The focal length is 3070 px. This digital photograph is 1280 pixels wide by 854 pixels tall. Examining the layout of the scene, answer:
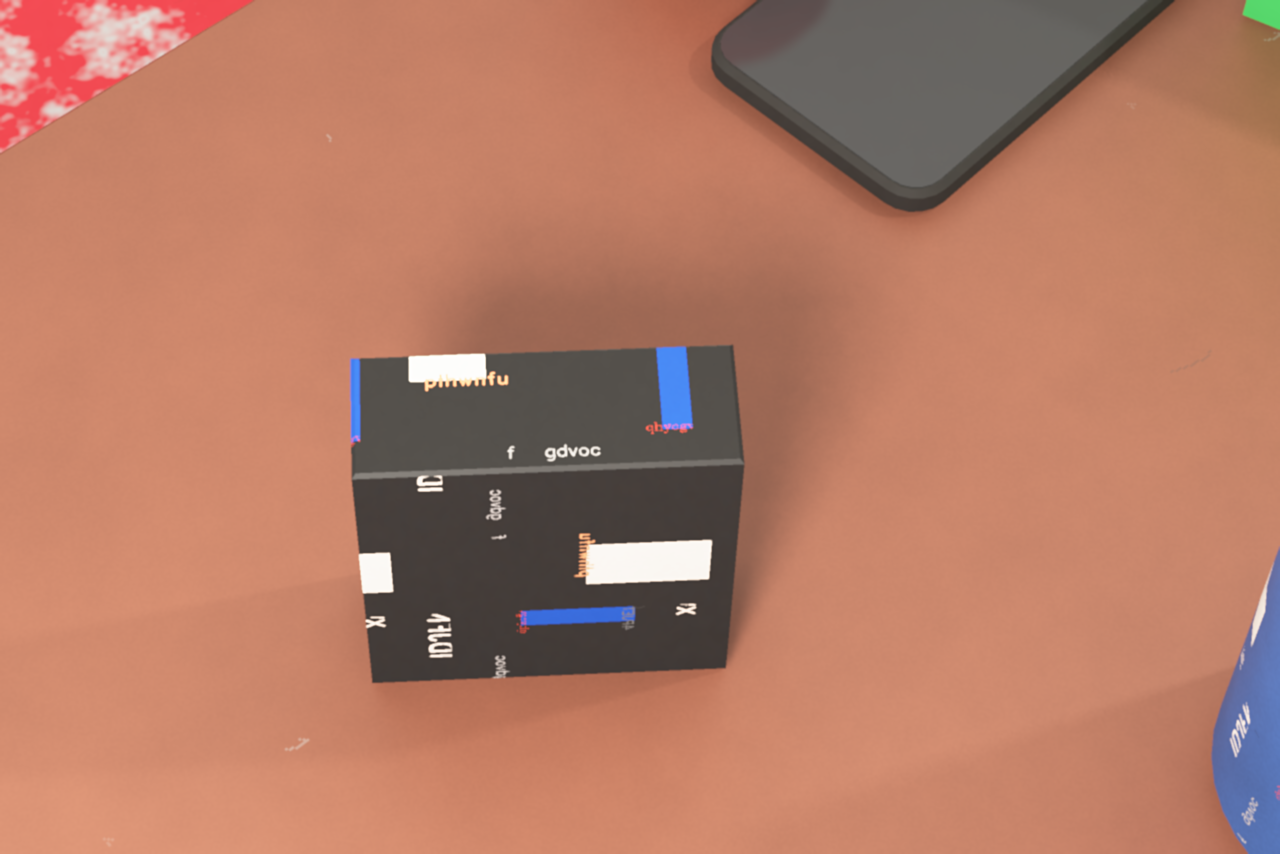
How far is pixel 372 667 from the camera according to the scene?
2.092 feet

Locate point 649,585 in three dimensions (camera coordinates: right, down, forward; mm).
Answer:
(2, 32, 617)

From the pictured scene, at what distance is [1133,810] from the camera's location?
24.86 inches

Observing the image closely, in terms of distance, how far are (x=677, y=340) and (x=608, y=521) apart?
0.11 metres

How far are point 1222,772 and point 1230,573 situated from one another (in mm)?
58

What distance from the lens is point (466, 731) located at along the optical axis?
25.13 inches

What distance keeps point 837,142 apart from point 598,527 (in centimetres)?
15.8

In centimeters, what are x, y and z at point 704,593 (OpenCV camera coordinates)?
(1.3, 3.4, 62.1)

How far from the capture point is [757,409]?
0.69 metres

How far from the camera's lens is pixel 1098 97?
0.74m

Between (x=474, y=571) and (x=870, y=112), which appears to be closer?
(x=474, y=571)

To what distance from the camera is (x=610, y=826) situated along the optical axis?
0.63 metres

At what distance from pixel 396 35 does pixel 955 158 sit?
14.0 cm

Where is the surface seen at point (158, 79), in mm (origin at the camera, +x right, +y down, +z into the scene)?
(-115, -83, 735)

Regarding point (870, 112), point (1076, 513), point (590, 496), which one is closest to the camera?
point (590, 496)

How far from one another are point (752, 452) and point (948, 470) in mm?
43

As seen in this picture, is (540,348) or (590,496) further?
(540,348)

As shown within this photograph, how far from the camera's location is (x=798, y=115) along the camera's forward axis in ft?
2.37

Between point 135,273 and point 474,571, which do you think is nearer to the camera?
point 474,571

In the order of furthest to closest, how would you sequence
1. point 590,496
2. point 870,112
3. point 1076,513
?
point 870,112, point 1076,513, point 590,496

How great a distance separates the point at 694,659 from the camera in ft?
2.11

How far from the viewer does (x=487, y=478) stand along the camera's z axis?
58.1cm

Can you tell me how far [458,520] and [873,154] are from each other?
0.569 ft
